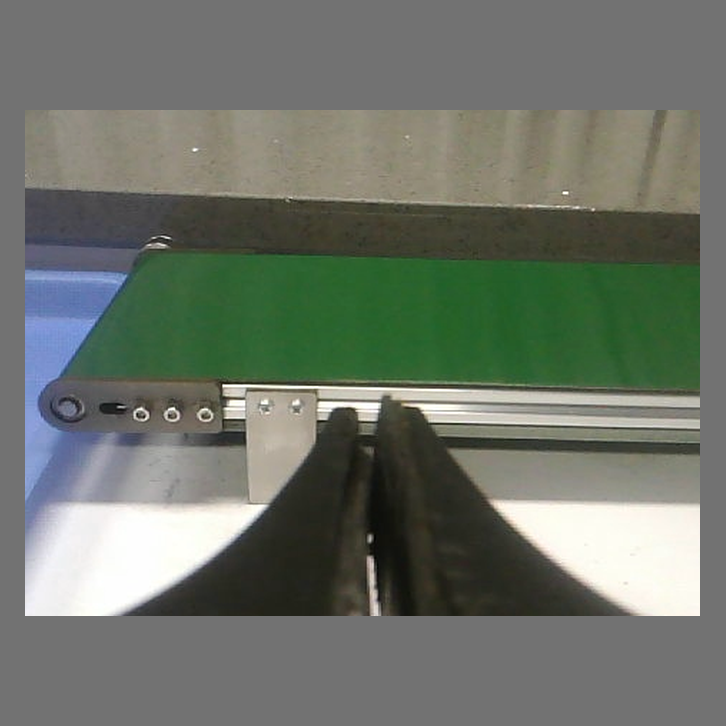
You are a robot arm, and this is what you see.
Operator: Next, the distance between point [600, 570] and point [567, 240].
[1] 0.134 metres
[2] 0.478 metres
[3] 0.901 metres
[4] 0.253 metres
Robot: 4
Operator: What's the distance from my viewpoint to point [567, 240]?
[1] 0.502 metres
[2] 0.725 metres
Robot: 1
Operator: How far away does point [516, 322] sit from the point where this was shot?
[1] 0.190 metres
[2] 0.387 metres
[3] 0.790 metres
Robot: 2
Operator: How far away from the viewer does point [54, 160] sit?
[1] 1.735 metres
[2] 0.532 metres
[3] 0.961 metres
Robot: 2
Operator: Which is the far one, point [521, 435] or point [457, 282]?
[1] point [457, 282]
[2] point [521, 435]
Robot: 1
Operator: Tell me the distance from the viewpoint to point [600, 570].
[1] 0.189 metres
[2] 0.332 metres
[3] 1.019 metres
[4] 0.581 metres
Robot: 2
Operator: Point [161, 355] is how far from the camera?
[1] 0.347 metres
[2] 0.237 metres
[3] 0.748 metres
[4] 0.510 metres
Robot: 1
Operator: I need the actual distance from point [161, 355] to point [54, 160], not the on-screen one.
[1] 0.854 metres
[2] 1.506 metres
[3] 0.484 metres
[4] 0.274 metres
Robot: 4
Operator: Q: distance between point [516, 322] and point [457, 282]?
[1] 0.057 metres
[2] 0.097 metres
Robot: 1
